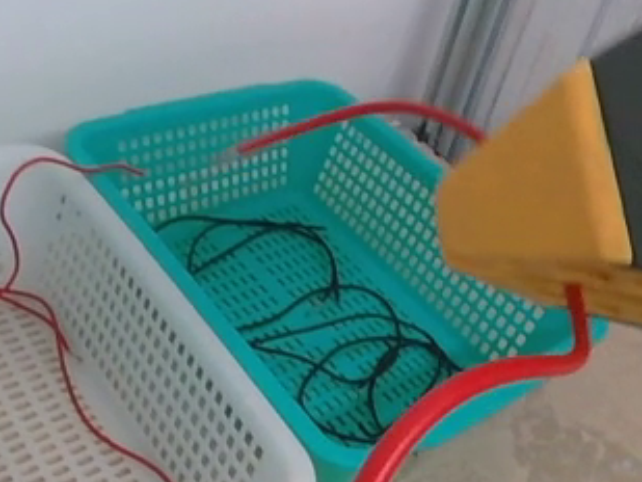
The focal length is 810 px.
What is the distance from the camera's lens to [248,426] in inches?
17.37

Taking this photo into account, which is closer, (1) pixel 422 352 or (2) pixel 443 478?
(2) pixel 443 478

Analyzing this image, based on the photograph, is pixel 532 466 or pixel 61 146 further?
pixel 61 146

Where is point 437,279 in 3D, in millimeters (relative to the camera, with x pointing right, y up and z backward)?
(96, -32, -670)

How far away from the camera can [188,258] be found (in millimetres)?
669

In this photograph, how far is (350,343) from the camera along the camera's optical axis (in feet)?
2.08

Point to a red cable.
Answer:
(451,399)

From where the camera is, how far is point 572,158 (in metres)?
0.13

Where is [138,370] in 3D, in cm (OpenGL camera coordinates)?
(-11.6, -8.3, -51.5)

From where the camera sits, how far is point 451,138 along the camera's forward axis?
3.157ft

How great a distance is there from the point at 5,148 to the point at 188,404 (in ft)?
0.76

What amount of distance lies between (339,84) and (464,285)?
0.35 m

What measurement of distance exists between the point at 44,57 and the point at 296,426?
400mm

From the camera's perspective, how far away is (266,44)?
80.6cm

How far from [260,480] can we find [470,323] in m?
0.27

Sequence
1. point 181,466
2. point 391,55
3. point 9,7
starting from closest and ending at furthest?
point 181,466 → point 9,7 → point 391,55

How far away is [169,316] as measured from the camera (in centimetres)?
48.6

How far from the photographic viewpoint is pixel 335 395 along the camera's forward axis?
59.1cm
